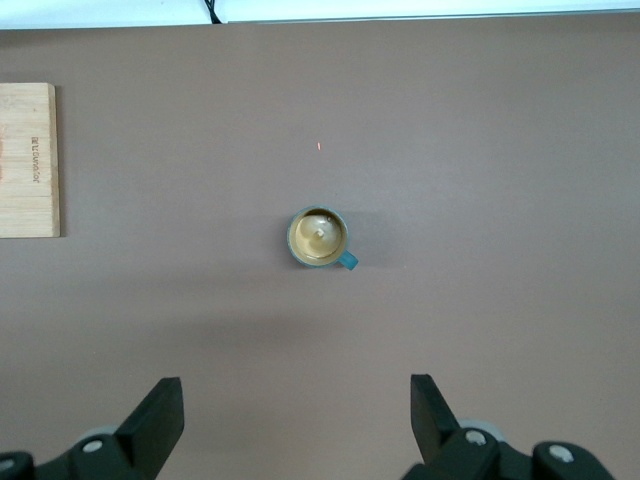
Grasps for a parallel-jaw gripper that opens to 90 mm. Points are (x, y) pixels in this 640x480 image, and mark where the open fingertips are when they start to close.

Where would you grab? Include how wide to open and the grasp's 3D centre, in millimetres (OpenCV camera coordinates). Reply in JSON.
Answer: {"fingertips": [[322, 232], [325, 194]], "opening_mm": 59, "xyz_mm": [2, -43, 593]}

